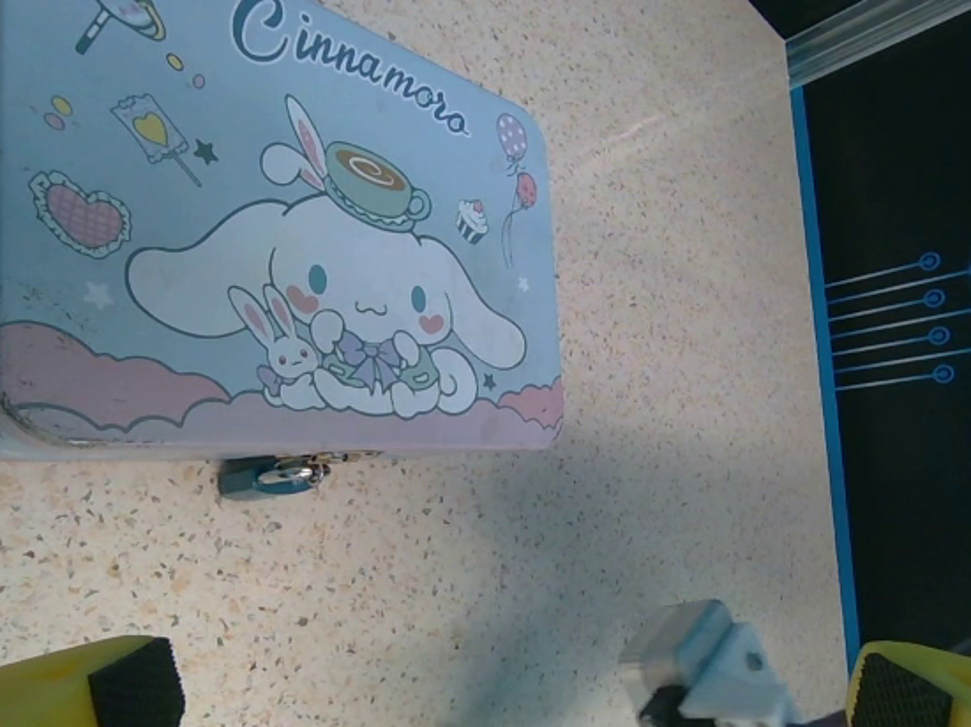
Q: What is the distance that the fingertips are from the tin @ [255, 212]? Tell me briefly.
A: Right now, the tin @ [255, 212] is 0.136m from the gripper tips.
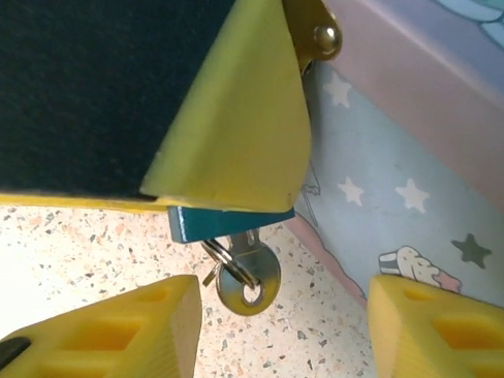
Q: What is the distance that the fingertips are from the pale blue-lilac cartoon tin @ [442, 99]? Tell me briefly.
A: Right now, the pale blue-lilac cartoon tin @ [442, 99] is 0.059m from the gripper tips.
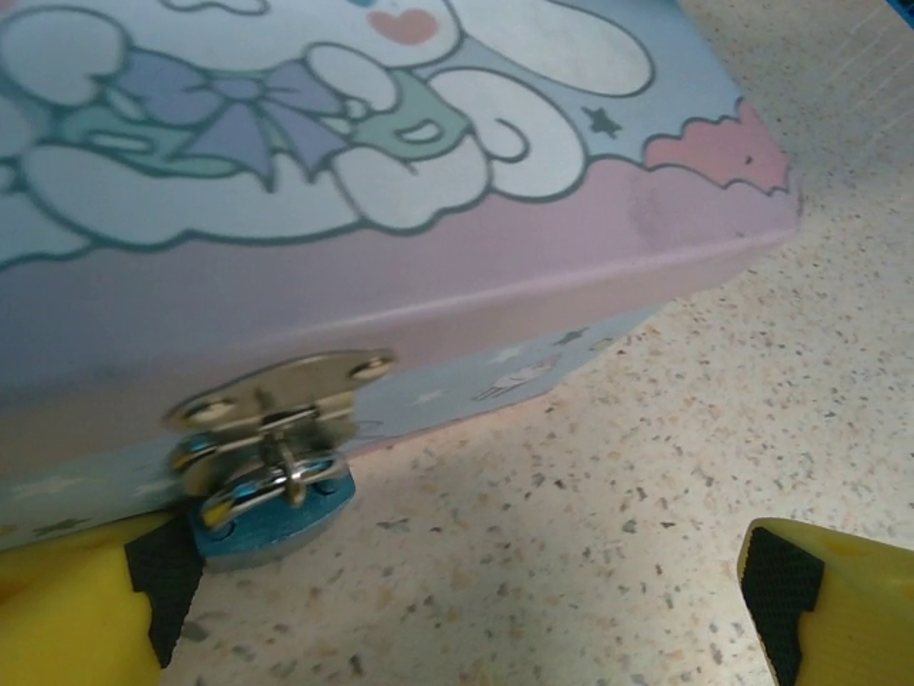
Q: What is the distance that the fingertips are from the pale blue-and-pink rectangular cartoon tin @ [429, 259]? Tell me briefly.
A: Right now, the pale blue-and-pink rectangular cartoon tin @ [429, 259] is 0.056m from the gripper tips.
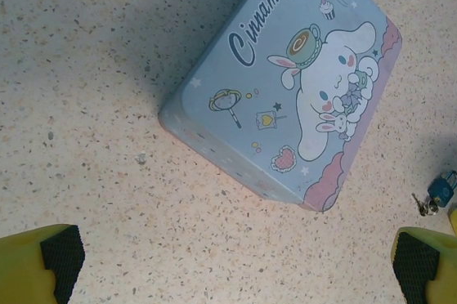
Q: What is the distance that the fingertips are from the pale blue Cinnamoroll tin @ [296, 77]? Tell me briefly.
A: Right now, the pale blue Cinnamoroll tin @ [296, 77] is 0.148m from the gripper tips.
